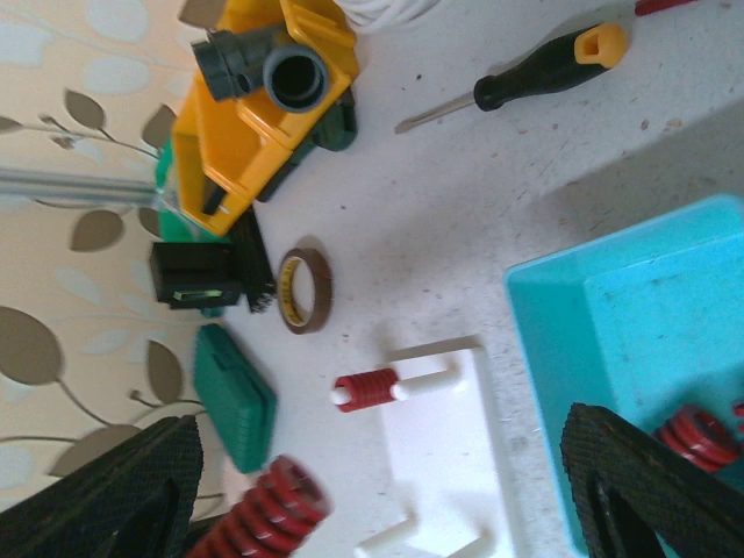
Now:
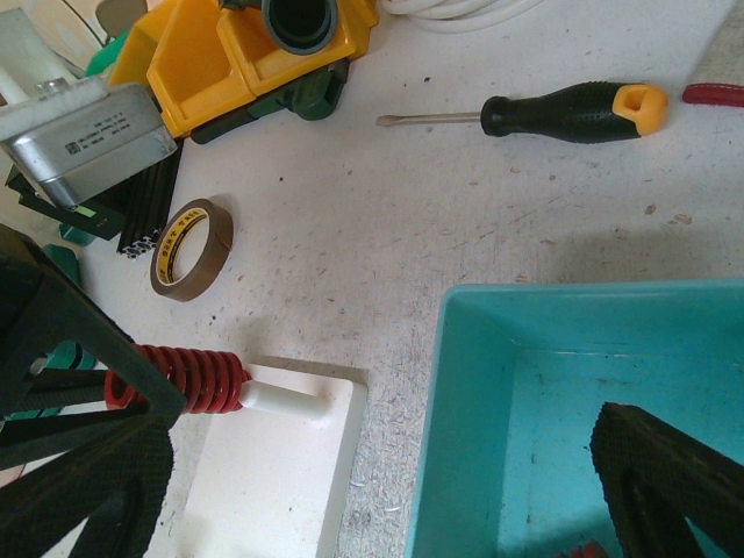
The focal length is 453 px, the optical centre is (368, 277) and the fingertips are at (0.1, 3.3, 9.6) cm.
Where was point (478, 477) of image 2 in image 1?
[586, 389]
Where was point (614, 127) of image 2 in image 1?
[586, 70]
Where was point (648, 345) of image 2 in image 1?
[679, 243]
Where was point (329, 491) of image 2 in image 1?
[487, 432]
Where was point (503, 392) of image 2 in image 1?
[582, 318]
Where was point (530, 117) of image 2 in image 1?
[515, 88]
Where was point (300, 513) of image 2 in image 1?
[474, 454]
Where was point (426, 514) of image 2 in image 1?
[553, 430]
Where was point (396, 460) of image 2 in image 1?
[528, 393]
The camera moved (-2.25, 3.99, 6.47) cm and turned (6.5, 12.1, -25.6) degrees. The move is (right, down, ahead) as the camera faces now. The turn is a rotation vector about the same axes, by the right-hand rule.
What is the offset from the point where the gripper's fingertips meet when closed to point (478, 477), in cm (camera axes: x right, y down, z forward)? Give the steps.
In image 1: (586, 389)
Lens distortion: small
Without the rotation = (586, 389) rotated by (-6.5, -12.1, 25.6) degrees = (410, 497)
Parallax in x = 410 − 478 = -68 px
Pixels from centre = 410 − 368 = 42 px
Depth = (focal length × move right − pixels from centre × move ahead) ÷ parallax = (453 × (-2.25) − 42 × 6.47) ÷ (-68) = (-1019.25 − 271.74) ÷ (-68) = -1290.99 ÷ (-68) = 19.0 cm
Right of the camera = (x − centre x) × depth ÷ focal length = (478 − 368) × 19.0 ÷ 453 = 4.6 cm
Down from the camera = (y − centre y) × depth ÷ focal length = (477 − 277) × 19.0 ÷ 453 = 8.4 cm
From the fingertips = (right, down, depth) − fingertips = (4.6, 8.4, 19.0) − (0.1, 3.3, 9.6) = (4.5, 5.1, 9.4) cm
Is that point where the fingertips would close? no
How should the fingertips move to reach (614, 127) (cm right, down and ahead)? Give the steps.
In image 1: (586, 70)
Lens distortion: small
Without the rotation = (586, 70) rotated by (-6.5, -12.1, 25.6) degrees = (523, 223)
Parallax in y = 223 − 127 = 96 px
Pixels from centre = 223 − 277 = -54 px
Depth = (focal length × move down − pixels from centre × move ahead) ÷ parallax = (453 × 3.99 − (-54) × 6.47) ÷ 96 = (1807.47 − (-349.38)) ÷ 96 = 2156.85 ÷ 96 = 22.5 cm
Right of the camera ≈ 12.4 cm
Down from the camera ≈ -7.5 cm
From the fingertips = (right, down, depth) − fingertips = (12.4, -7.5, 22.5) − (0.1, 3.3, 9.6) = (12.3, -10.8, 12.9) cm
Is that point where the fingertips would close? no
